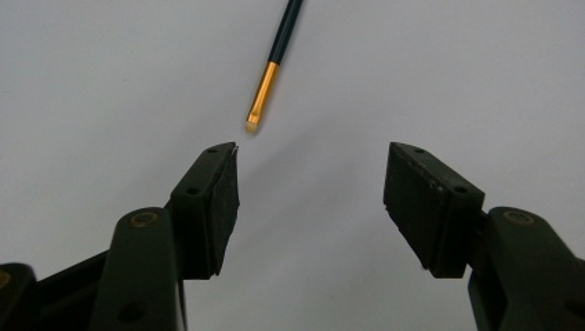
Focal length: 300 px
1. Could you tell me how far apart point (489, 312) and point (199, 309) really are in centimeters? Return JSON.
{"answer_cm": 15.5}
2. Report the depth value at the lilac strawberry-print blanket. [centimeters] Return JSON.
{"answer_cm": null}
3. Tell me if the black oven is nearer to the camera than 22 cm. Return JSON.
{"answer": null}
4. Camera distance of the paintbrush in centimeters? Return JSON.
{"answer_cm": 16.7}
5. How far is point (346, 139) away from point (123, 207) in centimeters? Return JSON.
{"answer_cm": 13.7}
